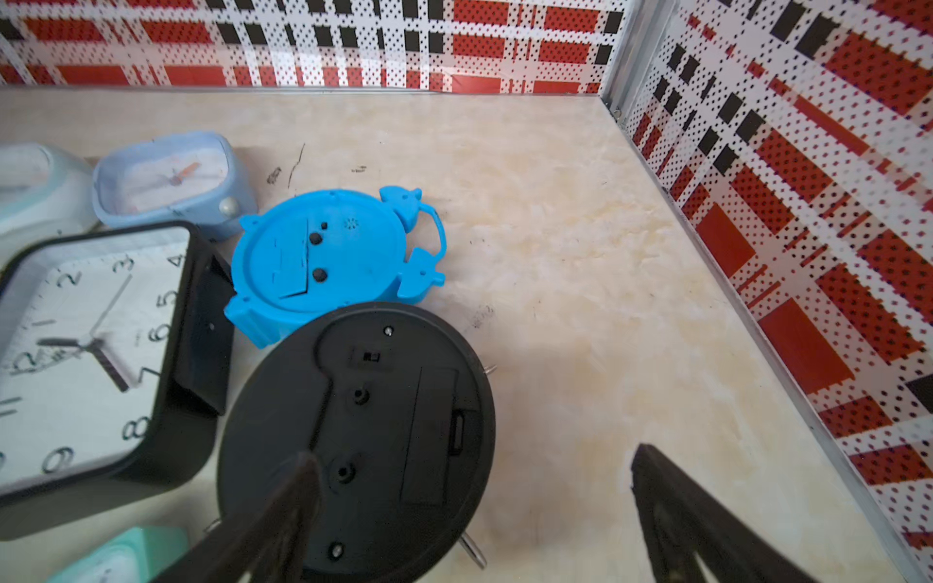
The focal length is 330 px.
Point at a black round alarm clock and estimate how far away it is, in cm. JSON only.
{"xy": [363, 418], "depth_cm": 14.8}
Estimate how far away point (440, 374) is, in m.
0.162
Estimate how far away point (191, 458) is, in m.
0.167
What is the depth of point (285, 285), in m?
0.198
